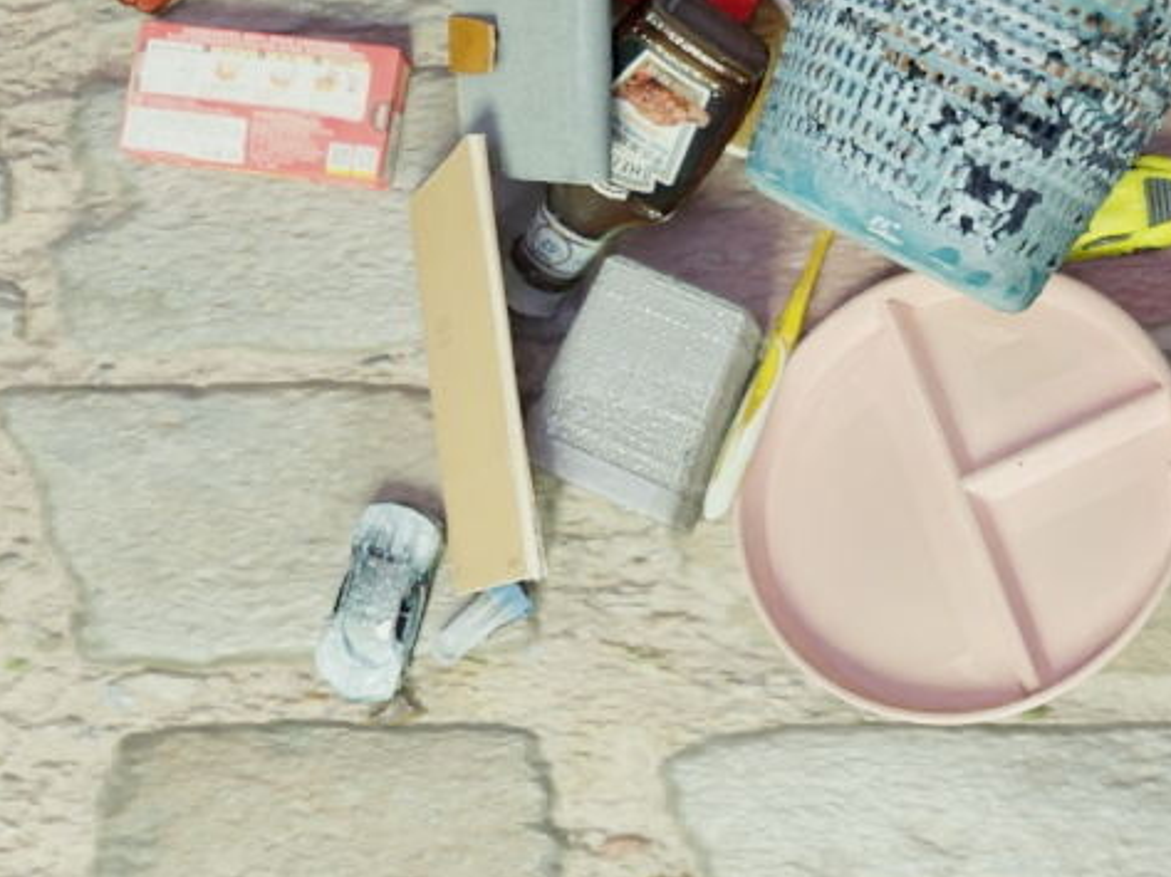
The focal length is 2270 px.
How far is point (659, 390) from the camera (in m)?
1.09
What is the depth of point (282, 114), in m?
1.22
